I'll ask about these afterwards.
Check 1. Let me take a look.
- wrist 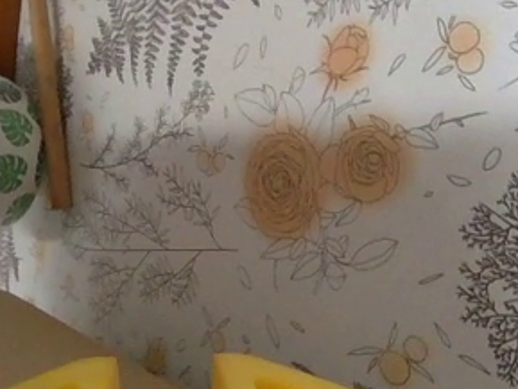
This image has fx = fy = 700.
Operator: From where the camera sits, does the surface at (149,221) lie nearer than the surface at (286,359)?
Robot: No.
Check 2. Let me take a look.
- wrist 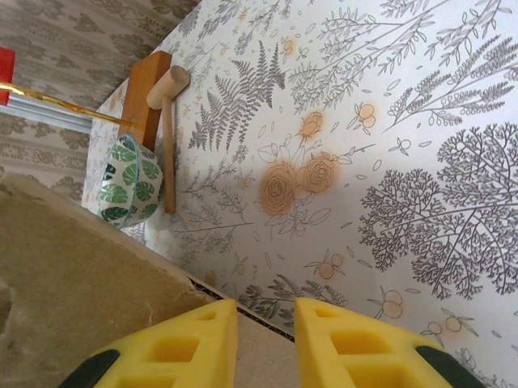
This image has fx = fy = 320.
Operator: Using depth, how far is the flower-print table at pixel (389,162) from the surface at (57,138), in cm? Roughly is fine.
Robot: 83 cm.
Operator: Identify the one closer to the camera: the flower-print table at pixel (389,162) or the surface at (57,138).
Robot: The flower-print table at pixel (389,162).
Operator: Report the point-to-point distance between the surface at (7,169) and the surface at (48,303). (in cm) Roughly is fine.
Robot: 82 cm.
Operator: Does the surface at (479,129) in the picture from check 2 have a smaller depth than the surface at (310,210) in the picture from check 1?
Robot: Yes.
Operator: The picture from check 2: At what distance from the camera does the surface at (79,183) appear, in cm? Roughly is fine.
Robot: 79 cm.
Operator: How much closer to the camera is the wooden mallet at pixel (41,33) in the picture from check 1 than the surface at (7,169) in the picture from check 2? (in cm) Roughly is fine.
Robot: 30 cm.
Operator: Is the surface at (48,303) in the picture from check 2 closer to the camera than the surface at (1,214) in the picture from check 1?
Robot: Yes.
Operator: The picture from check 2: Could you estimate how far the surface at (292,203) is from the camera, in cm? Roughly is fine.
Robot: 24 cm.
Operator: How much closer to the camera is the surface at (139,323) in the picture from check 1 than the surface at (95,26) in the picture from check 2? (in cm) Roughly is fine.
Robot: 14 cm.
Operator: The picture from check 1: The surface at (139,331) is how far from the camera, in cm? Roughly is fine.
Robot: 35 cm.
